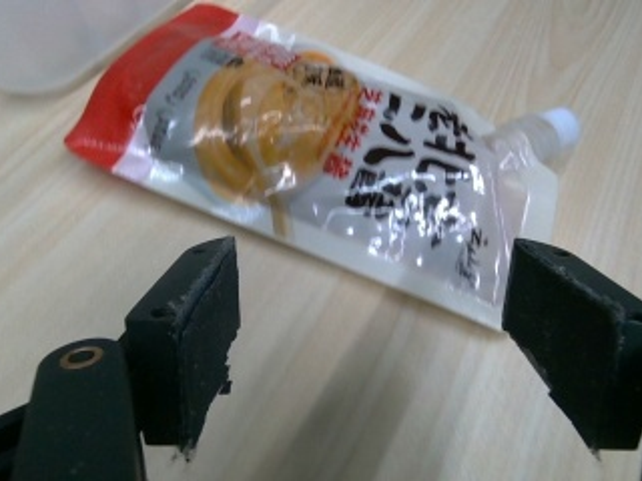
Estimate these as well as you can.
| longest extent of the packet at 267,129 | 16.4 cm |
